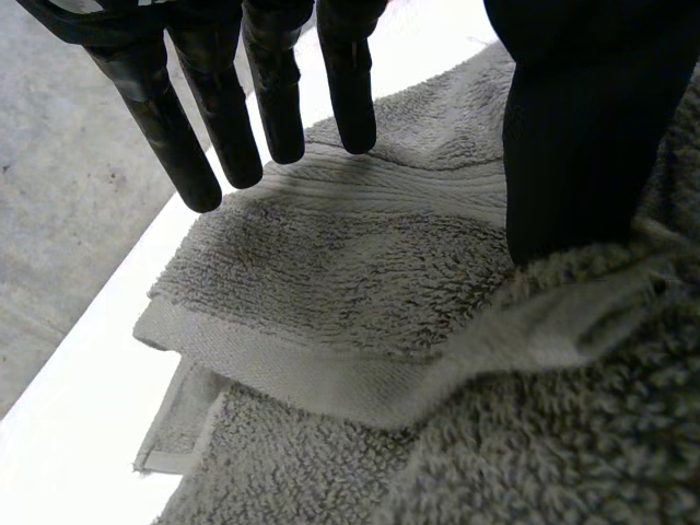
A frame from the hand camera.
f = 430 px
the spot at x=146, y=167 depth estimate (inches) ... 24.6
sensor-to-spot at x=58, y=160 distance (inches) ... 21.6
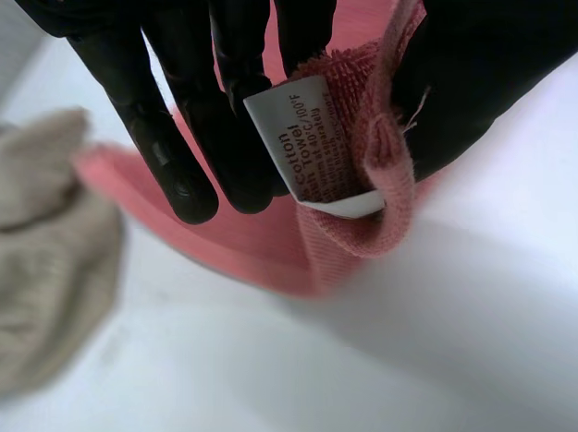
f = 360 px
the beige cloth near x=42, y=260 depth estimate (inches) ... 9.3
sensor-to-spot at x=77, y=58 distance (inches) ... 20.1
